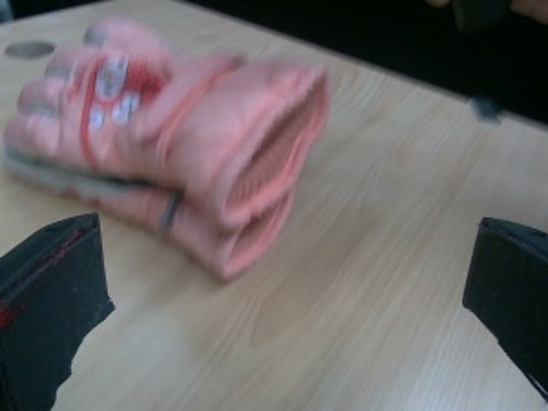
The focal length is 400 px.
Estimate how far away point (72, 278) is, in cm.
8.0
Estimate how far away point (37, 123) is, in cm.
22.7
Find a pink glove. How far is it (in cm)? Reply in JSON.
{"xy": [203, 126], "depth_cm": 18.4}
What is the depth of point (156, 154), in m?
0.19
